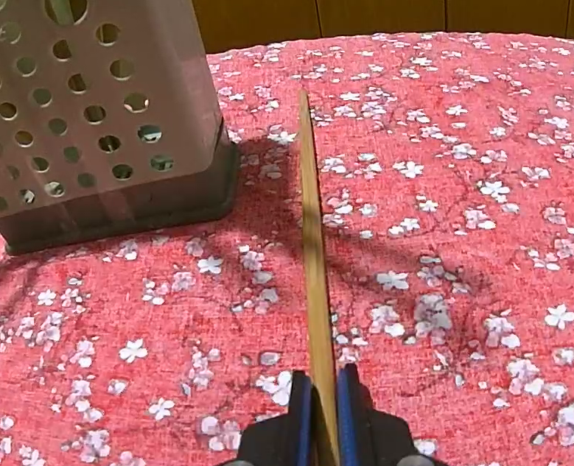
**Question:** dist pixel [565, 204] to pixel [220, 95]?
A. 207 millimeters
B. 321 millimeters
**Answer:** A. 207 millimeters

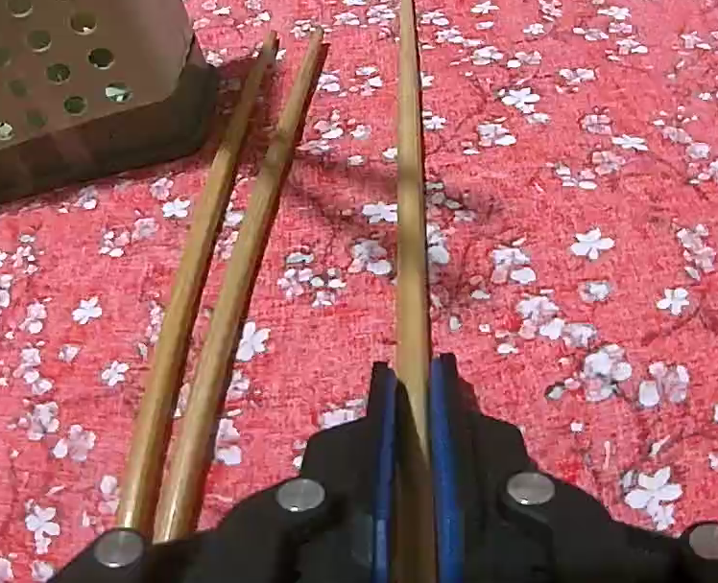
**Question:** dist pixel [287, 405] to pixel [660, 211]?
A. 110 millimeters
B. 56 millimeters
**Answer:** A. 110 millimeters

